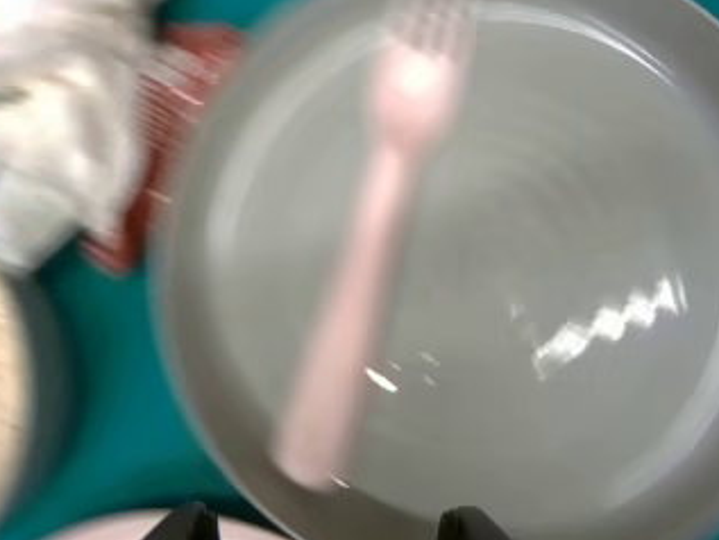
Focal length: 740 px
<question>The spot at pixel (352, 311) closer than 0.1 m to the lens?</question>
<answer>nope</answer>
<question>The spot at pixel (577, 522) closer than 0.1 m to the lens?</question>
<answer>nope</answer>
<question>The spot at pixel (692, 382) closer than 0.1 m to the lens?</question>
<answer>nope</answer>
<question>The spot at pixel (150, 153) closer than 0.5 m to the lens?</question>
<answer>yep</answer>
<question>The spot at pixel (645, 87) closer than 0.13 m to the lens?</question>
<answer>nope</answer>
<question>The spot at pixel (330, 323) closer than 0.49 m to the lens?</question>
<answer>yep</answer>
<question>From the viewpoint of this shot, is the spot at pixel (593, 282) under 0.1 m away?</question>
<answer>nope</answer>
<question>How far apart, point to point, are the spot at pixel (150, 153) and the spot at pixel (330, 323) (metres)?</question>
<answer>about 0.077 m</answer>
